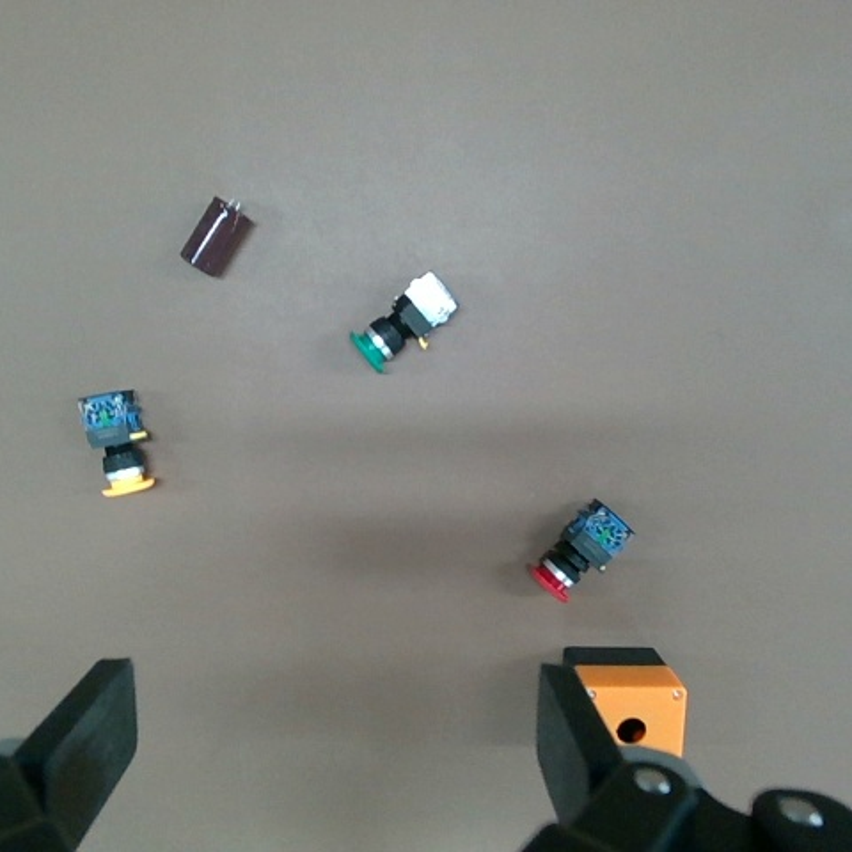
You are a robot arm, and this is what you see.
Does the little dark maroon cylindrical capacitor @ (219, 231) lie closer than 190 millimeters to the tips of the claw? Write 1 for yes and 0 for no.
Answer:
0
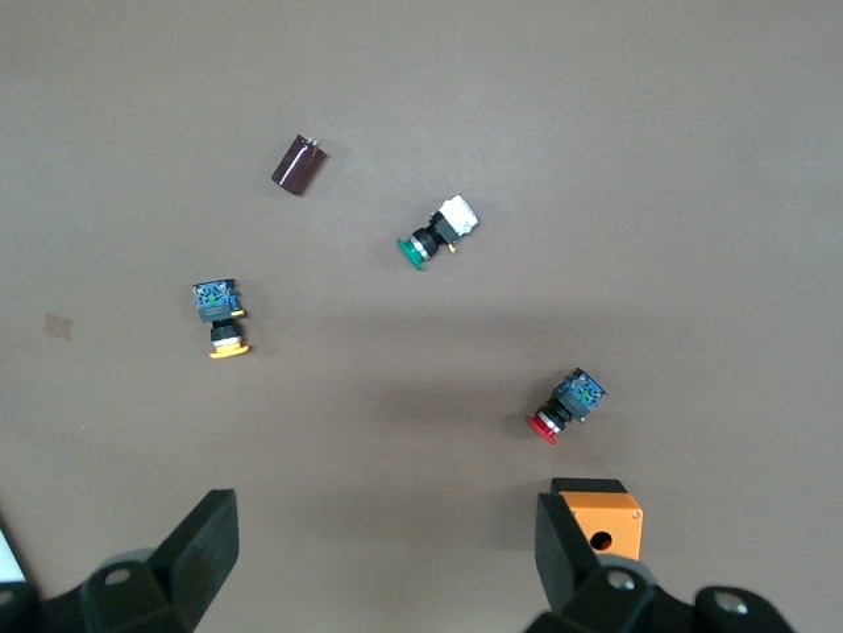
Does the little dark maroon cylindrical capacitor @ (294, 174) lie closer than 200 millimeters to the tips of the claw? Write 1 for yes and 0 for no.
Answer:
0
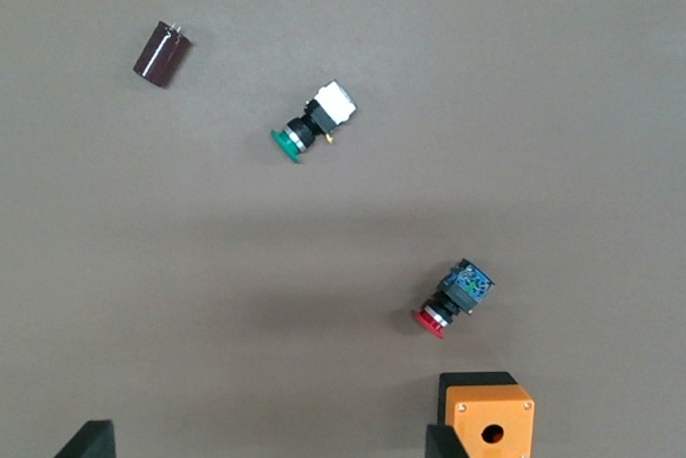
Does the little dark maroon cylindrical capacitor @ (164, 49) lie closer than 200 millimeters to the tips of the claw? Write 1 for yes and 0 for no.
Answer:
0
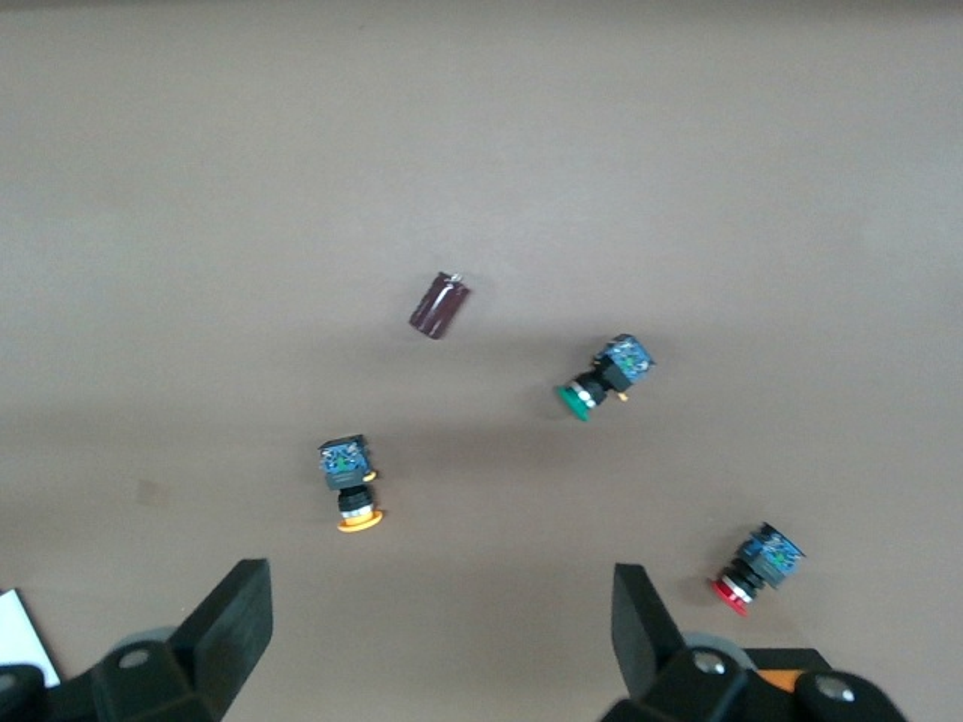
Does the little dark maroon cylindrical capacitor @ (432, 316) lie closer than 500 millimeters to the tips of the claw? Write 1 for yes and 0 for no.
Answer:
1
